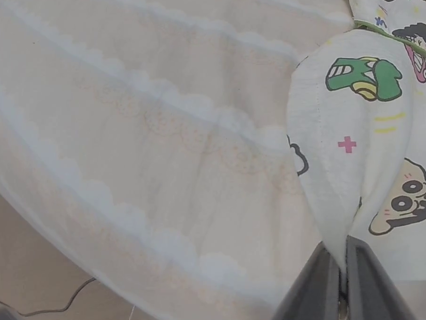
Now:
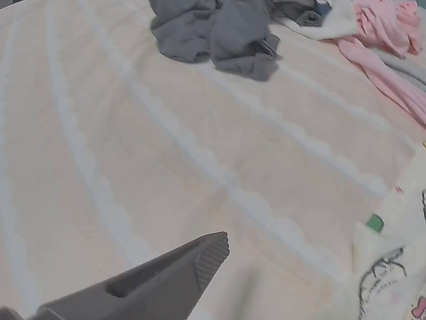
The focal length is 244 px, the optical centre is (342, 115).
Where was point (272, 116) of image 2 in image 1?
out of view
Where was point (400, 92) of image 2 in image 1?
out of view
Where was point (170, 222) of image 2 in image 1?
[214, 5]
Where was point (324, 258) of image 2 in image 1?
[315, 8]
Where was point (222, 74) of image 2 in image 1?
out of view
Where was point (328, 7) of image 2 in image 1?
out of view
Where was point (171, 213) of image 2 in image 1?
[212, 3]
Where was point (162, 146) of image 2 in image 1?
out of view
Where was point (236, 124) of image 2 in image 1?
out of view
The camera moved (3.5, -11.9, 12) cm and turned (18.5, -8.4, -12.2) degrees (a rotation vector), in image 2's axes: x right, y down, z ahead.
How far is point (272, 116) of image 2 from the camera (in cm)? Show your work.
In image 1: out of view, so can't triangulate
Estimated depth ≈ 22.9 cm
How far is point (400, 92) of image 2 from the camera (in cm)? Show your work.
In image 1: out of view, so can't triangulate
Estimated depth ≈ 30.7 cm
